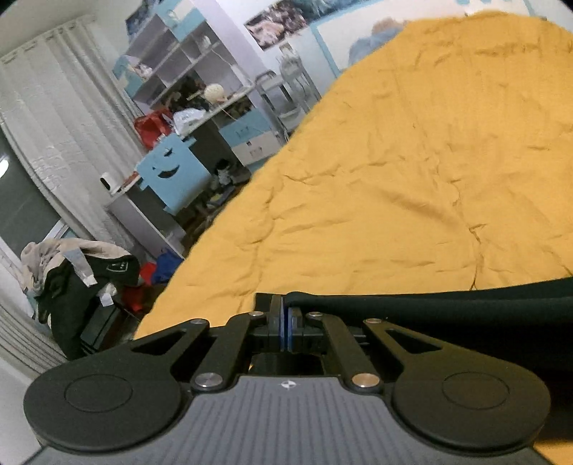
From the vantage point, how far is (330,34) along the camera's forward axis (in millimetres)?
1368

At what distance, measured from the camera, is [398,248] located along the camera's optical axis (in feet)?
1.120

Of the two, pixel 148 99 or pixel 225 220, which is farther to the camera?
pixel 148 99

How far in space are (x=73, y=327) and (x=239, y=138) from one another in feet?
5.513

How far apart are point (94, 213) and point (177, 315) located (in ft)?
6.002

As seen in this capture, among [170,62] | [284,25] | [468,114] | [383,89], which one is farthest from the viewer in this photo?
[170,62]

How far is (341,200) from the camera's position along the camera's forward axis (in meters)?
0.465

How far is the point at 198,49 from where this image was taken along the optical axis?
1.557 meters

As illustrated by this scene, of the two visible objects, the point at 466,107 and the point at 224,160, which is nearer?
the point at 466,107

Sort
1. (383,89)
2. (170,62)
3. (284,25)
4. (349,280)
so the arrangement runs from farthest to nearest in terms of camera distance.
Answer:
(170,62) → (284,25) → (383,89) → (349,280)

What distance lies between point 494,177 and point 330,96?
69.7 cm

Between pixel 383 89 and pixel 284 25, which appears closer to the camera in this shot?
pixel 383 89

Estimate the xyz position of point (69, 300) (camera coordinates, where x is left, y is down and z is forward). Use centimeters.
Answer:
(126.6, 36.0, 113.7)

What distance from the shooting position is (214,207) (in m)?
2.058

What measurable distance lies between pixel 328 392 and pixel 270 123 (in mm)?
1784

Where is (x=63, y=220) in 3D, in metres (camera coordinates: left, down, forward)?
(1.706, -0.139, 1.504)

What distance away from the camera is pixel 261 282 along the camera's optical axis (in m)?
0.423

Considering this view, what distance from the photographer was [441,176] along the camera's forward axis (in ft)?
1.284

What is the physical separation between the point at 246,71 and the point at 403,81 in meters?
1.250

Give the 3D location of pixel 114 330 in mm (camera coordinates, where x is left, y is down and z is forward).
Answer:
(1262, 671, 1570)

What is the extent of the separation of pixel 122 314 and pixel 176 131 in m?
1.458

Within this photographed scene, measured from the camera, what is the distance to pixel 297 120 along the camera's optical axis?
1.581m

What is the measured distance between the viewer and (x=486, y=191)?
0.316m
